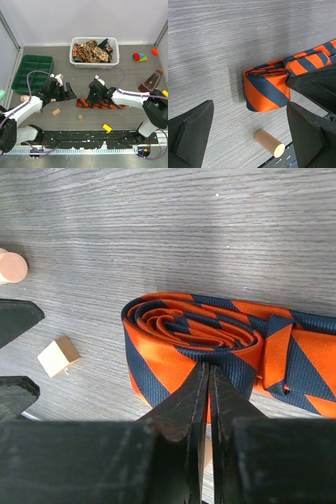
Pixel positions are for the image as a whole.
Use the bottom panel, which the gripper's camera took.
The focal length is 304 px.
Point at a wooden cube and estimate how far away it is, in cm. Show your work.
Position in the image: (58, 356)
Edges: (48, 344), (67, 368)
Size in the image = √((67 - 48)² + (368 - 344)²) = 31 px
Physical size ≈ 2.8 cm
Distance from the camera = focal length × physical size / size in the image = 304 × 2.8 / 31 = 27.5 cm
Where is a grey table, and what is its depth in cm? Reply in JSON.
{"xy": [265, 231], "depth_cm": 14.7}
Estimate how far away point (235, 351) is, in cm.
14.0
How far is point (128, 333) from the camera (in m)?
0.154
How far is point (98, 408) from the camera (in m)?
0.304
